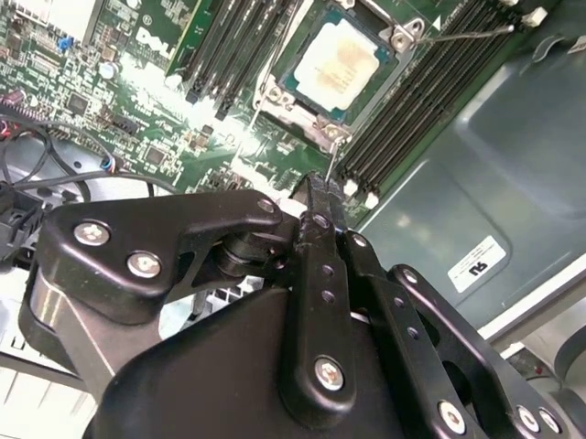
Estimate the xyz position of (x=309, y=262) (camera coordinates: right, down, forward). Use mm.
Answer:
(4, 11, 92)

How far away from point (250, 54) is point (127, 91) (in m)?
0.085

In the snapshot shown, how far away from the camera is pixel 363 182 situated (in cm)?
27.0

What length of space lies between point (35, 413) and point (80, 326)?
53.6cm

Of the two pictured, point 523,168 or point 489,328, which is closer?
point 489,328

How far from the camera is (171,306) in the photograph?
9.14 inches

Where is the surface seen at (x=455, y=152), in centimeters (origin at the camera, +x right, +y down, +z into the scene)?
(10.8, -4.3, 23.9)

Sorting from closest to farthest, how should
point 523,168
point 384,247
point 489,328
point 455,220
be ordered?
point 489,328, point 523,168, point 455,220, point 384,247

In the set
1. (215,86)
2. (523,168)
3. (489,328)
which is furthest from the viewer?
(215,86)

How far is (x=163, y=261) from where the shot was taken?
0.073 m

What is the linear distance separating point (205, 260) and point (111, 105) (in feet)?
0.616

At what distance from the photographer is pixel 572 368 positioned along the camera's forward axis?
0.919 ft

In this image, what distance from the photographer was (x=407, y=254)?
0.766 ft

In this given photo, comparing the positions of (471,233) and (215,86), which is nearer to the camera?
(471,233)

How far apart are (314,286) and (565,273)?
0.367 ft

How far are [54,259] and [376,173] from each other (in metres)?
0.240

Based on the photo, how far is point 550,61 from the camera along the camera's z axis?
20.8 centimetres

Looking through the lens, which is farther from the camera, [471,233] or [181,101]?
[181,101]

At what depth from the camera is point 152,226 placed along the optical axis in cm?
8.1

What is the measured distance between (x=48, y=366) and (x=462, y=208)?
303 millimetres

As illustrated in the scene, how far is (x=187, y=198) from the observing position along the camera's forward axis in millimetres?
97

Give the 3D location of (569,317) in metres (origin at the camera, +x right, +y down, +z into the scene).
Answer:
(0.219, 0.079, 0.282)

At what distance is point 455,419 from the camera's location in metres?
0.066
